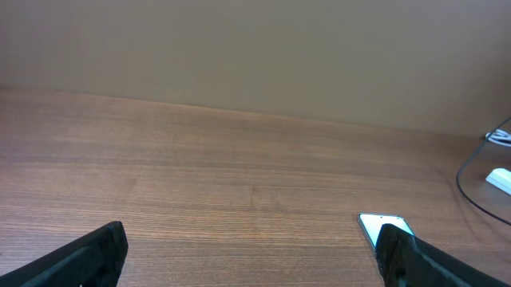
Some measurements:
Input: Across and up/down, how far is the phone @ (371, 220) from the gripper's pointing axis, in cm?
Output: You'd move 16.0 centimeters to the right and 18.0 centimeters down.
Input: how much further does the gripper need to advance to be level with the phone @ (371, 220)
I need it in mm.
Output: That'd be 204 millimeters.
